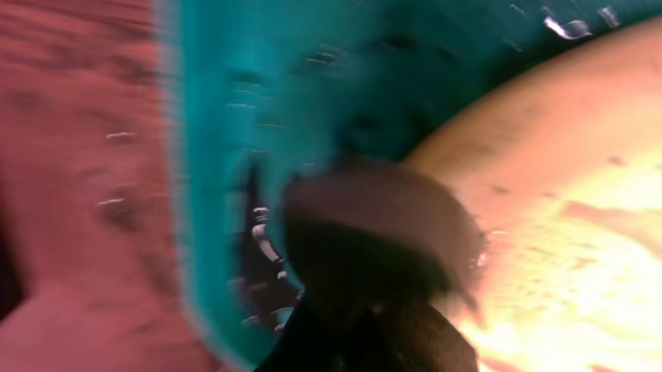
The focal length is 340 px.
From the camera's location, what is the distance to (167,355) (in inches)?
8.91

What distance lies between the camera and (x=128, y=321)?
218 millimetres

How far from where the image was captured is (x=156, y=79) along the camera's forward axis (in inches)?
5.04

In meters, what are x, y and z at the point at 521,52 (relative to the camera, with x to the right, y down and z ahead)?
(0.045, -0.032, 0.079)

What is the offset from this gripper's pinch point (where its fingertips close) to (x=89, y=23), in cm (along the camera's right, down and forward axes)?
(-9.1, -9.5, 3.0)

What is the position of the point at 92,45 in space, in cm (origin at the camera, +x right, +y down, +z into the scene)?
(-9.4, -5.5, 13.0)

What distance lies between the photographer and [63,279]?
8.38 inches

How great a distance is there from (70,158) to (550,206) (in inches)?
7.87

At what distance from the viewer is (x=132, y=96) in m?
0.135

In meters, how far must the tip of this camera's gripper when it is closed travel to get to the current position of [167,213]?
0.104

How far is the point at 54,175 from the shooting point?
0.558ft

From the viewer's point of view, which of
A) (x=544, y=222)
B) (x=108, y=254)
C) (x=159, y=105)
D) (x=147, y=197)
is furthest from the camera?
(x=108, y=254)

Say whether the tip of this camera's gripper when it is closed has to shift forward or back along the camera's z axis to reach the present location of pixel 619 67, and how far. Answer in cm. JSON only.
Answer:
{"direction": "back", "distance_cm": 2.2}

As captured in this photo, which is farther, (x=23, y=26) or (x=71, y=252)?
(x=71, y=252)

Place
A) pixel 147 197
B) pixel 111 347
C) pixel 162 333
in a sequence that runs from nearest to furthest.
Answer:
pixel 147 197 → pixel 162 333 → pixel 111 347

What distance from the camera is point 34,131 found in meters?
0.159

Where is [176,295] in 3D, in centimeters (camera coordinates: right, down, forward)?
(-8.8, 6.1, 18.9)

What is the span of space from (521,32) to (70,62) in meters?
0.163

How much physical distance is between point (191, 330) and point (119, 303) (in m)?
0.053

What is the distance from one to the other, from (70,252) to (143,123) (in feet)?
0.380

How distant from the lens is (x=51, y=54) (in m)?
0.136

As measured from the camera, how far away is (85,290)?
0.701 feet

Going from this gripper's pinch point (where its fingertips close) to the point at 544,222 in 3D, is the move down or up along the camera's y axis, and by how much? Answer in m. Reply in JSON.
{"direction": "up", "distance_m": 0.024}

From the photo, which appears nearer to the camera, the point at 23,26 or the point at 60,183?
the point at 23,26

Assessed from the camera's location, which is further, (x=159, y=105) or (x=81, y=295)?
(x=81, y=295)

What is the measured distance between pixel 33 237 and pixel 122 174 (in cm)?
9.6

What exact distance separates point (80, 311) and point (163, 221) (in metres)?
0.129
